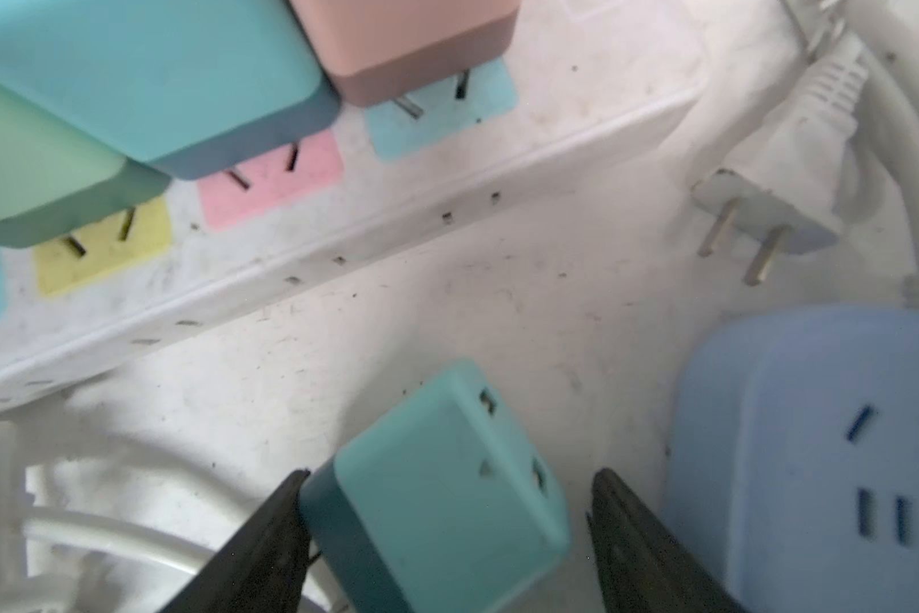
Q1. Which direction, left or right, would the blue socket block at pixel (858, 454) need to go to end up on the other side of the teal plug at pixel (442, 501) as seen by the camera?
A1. left

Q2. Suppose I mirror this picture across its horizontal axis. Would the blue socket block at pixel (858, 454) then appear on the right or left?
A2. right

